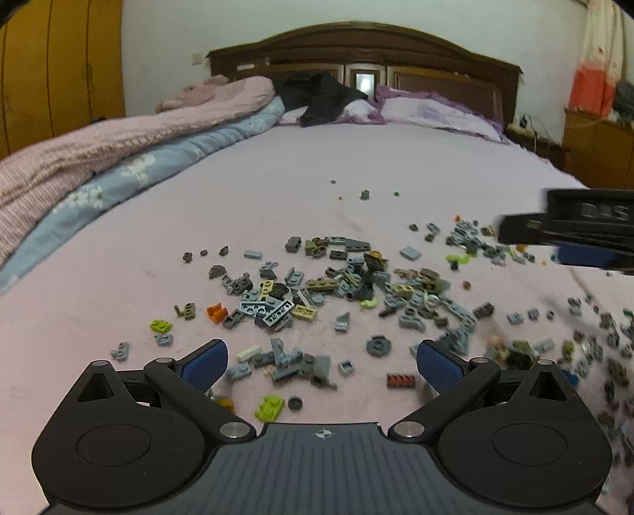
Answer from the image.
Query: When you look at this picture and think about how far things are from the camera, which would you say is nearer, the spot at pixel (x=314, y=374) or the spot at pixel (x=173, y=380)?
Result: the spot at pixel (x=173, y=380)
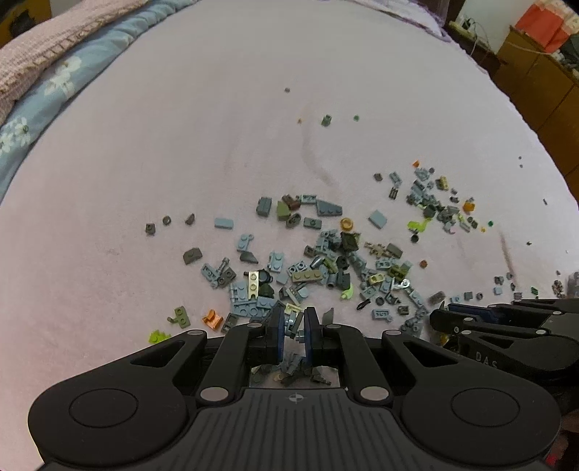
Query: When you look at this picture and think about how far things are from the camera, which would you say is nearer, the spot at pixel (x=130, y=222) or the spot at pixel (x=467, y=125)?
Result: the spot at pixel (x=130, y=222)
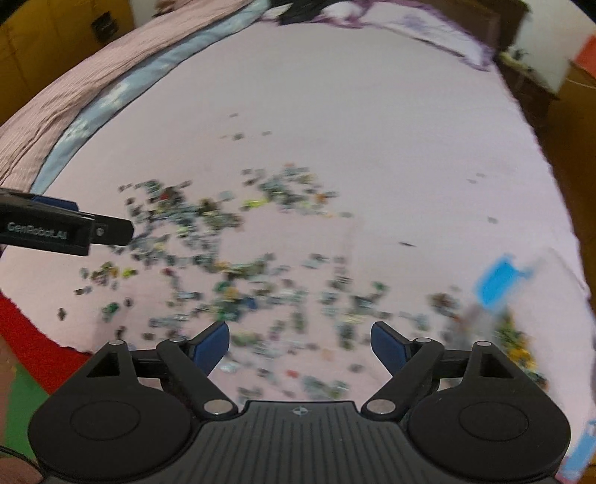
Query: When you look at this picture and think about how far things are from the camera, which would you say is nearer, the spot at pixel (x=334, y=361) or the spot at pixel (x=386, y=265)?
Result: the spot at pixel (x=334, y=361)
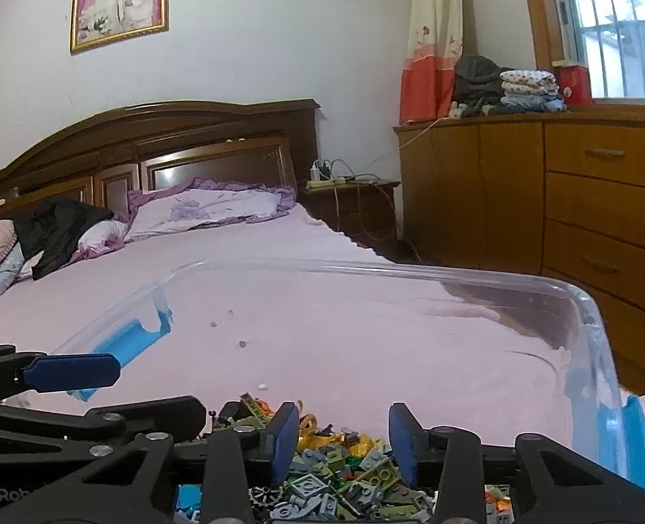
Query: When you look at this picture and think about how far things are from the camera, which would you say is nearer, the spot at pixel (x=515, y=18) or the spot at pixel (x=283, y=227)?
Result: the spot at pixel (x=283, y=227)
